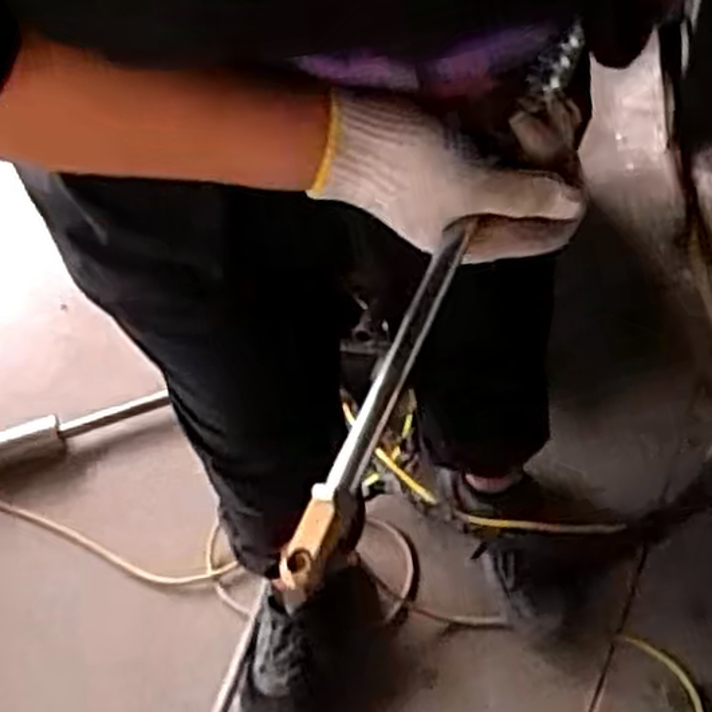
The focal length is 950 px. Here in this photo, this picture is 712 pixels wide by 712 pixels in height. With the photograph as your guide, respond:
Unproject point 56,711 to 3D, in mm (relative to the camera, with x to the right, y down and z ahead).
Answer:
(-382, 455, 1250)

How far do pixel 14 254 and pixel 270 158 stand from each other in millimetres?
1273

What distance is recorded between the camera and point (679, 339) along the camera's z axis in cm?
140.2

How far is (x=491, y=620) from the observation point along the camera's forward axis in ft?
3.978

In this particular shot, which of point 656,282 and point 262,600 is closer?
point 262,600

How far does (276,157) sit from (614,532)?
36.37 inches

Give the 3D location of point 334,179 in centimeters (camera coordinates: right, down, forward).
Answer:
(-1.2, -9.9, 53.1)

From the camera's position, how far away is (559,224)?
534 mm

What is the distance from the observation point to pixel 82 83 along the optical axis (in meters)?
0.496

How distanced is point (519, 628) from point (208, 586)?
1.368 feet

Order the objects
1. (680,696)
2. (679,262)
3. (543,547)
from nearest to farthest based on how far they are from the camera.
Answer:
(680,696) → (543,547) → (679,262)

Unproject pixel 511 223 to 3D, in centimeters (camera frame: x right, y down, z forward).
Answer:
(8.8, -7.5, 53.2)

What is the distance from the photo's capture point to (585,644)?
1197 mm

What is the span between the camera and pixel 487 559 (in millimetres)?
1242

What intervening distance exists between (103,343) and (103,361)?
2.9 cm

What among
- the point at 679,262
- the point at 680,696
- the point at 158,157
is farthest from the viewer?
the point at 679,262

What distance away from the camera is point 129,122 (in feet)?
1.669

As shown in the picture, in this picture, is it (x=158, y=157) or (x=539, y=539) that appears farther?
(x=539, y=539)

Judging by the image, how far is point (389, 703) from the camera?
3.890 ft

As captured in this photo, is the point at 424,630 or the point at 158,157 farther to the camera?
the point at 424,630

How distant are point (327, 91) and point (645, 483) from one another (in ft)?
3.155

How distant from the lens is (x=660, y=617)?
3.993ft

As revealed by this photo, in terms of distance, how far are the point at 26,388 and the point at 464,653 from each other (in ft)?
2.735
